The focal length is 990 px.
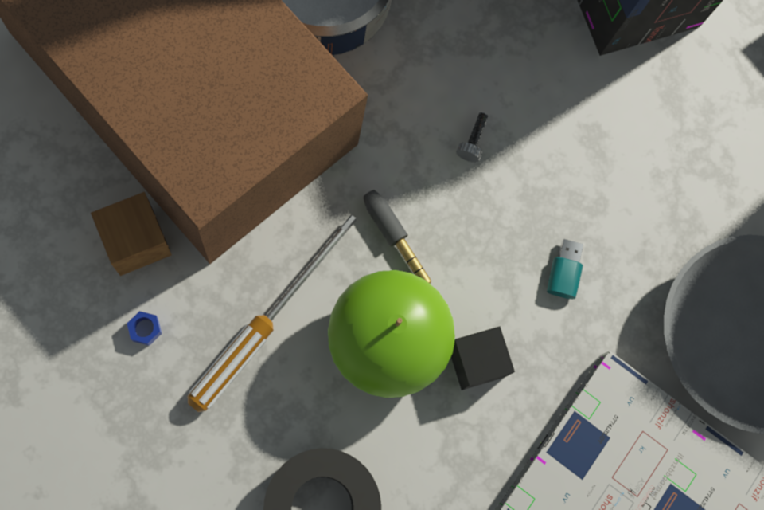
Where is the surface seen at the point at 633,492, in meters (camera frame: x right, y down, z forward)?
(0.135, 0.127, 0.533)

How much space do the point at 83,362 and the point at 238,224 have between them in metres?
0.113

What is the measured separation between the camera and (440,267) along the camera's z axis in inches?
22.36

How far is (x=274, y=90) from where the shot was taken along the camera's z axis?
0.502 metres

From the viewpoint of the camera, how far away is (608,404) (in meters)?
0.543

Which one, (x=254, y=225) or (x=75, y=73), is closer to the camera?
(x=75, y=73)

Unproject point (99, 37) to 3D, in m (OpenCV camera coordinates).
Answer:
(-0.142, -0.110, 0.500)

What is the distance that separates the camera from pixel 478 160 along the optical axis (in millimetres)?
577

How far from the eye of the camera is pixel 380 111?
1.925ft

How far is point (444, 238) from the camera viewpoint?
57.2 cm

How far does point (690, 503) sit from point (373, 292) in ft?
0.680

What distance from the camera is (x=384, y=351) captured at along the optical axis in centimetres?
49.4

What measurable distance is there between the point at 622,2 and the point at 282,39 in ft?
0.640

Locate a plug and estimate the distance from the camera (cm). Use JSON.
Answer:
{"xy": [566, 270], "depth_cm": 56.4}

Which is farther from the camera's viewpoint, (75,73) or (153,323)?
(153,323)

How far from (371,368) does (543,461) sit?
112 millimetres

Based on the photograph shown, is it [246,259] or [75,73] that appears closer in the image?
[75,73]

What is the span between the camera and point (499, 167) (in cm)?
58.5
